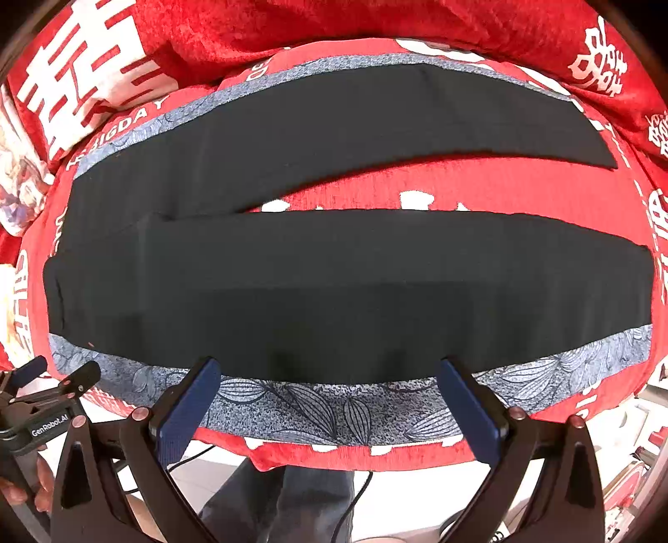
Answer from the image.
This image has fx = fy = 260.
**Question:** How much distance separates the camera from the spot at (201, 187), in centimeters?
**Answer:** That's 19.9 centimeters.

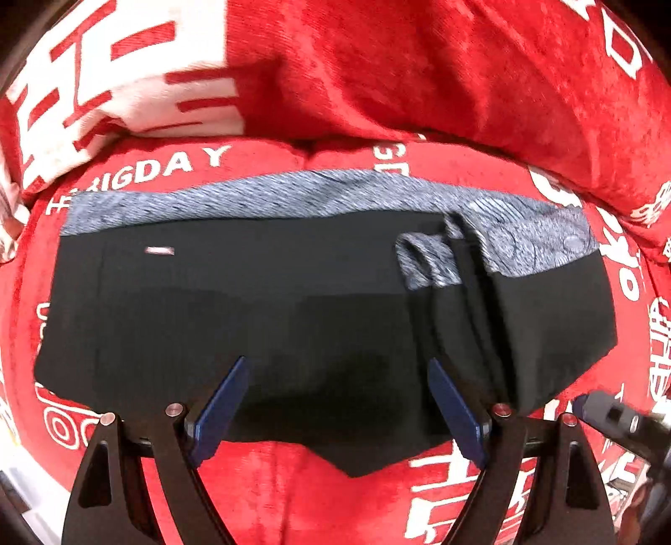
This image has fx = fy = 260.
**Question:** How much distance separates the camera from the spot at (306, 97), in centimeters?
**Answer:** That's 17.0 centimeters.

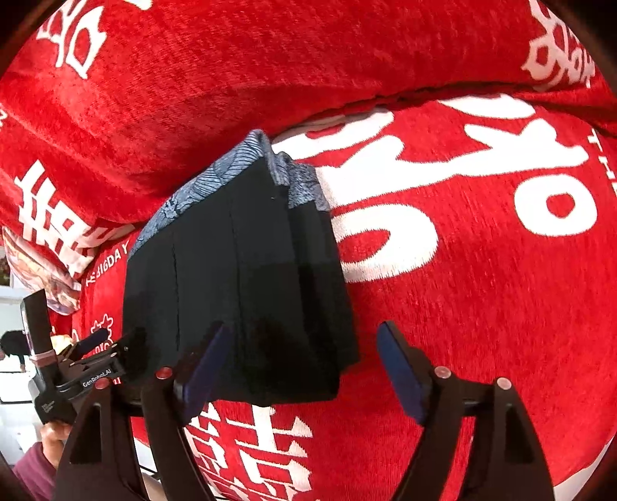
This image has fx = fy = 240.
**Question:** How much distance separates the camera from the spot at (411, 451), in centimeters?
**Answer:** That's 13.0 centimeters.

